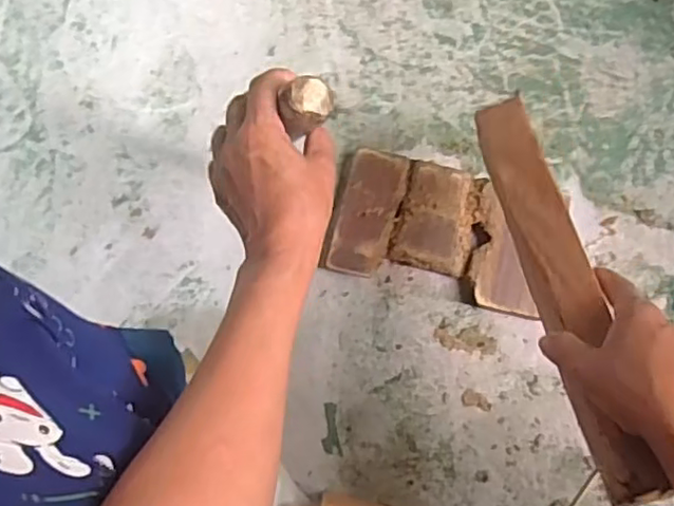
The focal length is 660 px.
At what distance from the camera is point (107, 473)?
33.3 cm

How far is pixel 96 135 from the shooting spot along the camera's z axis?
0.662 m

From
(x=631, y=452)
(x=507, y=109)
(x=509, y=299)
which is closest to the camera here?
(x=631, y=452)

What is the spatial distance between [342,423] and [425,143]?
0.287 meters

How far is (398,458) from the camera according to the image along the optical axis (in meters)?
0.622

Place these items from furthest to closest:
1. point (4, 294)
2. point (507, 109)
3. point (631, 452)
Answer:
point (507, 109), point (631, 452), point (4, 294)

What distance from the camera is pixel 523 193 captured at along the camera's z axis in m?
0.480

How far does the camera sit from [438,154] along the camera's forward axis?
26.20 inches

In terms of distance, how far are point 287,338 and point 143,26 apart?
1.420 feet

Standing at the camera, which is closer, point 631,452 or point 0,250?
point 631,452

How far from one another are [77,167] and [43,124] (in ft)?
0.176

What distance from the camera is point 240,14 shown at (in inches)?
26.75

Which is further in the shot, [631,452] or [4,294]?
[631,452]

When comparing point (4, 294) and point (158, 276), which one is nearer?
point (4, 294)

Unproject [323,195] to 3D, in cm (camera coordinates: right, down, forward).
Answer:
(-0.8, -3.6, 42.1)

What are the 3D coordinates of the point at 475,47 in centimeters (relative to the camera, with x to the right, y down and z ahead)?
(14.3, -21.2, 67.9)

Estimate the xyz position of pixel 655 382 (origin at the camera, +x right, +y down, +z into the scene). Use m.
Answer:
(0.173, 0.071, 0.353)

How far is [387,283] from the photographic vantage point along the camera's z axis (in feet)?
2.115

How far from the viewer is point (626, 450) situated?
0.380 m

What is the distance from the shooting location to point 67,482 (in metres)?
0.316

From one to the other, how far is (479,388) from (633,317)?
258 mm

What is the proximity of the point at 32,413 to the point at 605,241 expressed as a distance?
539mm

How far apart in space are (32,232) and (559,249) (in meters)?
0.482
